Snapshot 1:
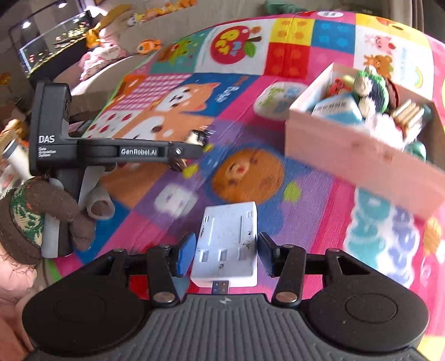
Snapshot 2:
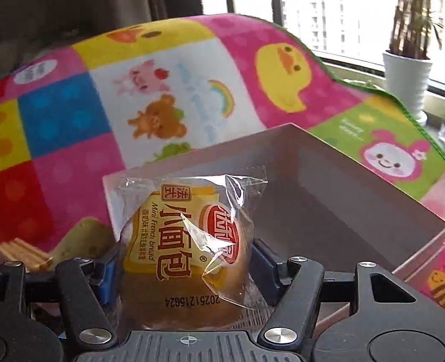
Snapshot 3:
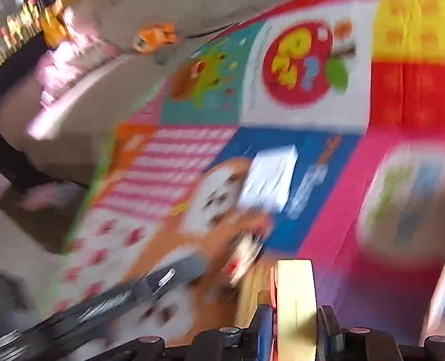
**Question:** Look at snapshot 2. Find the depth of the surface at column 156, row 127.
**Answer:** 36.6 cm

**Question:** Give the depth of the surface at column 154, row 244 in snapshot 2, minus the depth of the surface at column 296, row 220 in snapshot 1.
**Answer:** -7.9 cm

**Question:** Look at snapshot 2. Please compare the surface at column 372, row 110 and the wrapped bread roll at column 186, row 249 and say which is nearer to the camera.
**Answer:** the wrapped bread roll at column 186, row 249

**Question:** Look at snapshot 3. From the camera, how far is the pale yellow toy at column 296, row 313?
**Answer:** 11.7 cm

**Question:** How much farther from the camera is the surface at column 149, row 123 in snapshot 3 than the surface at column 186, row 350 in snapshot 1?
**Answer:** 64.9 cm

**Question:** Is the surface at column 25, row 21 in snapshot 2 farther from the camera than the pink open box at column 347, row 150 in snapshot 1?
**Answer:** yes

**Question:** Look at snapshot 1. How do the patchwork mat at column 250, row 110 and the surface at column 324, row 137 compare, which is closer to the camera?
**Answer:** the surface at column 324, row 137

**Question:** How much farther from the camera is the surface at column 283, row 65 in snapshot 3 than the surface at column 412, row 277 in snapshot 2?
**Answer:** 32.7 cm

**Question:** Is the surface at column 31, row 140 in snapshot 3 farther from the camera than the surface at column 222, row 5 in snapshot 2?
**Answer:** no

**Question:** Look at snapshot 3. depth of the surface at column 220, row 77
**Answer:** 57.1 cm

